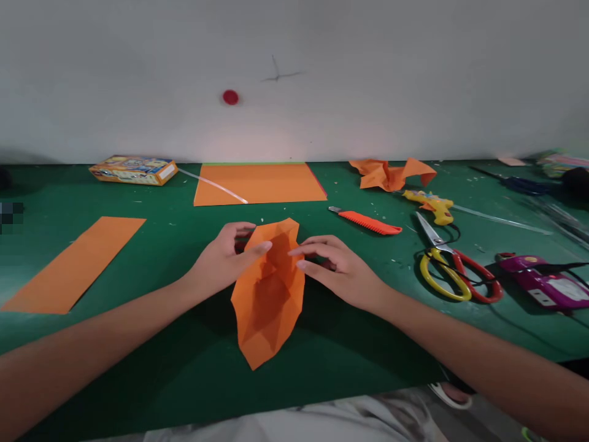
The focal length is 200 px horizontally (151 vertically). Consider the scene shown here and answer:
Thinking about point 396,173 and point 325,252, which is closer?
point 325,252

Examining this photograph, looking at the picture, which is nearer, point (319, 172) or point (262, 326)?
point (262, 326)

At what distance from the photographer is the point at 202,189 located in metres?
0.44

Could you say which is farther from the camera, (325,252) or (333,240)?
(333,240)

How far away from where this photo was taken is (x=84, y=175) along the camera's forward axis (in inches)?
17.27

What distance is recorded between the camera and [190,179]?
1.539ft

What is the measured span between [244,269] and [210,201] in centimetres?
24.9

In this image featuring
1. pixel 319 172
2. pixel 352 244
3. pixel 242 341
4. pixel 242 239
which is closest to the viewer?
pixel 242 341

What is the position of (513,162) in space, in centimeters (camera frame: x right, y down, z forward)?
(71.8, -25.5, 71.5)

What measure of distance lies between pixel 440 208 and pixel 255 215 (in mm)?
398

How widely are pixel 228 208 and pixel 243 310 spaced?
26.0 centimetres

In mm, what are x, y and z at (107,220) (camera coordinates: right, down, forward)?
(-348, -1, 337)

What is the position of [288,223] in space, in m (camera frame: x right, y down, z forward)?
(-0.012, 0.007, 0.379)

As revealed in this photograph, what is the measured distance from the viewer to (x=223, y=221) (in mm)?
380

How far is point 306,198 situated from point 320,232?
12.8cm

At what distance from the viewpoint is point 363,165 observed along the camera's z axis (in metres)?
0.59

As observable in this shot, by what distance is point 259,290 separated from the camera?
0.28 m

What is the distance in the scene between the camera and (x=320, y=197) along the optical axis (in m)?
0.47

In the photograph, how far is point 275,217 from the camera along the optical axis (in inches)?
15.72

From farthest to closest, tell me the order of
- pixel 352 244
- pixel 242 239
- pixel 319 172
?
pixel 319 172
pixel 352 244
pixel 242 239

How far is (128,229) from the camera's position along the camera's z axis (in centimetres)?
33.2

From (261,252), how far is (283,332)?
0.429 ft

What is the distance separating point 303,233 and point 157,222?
0.28 metres
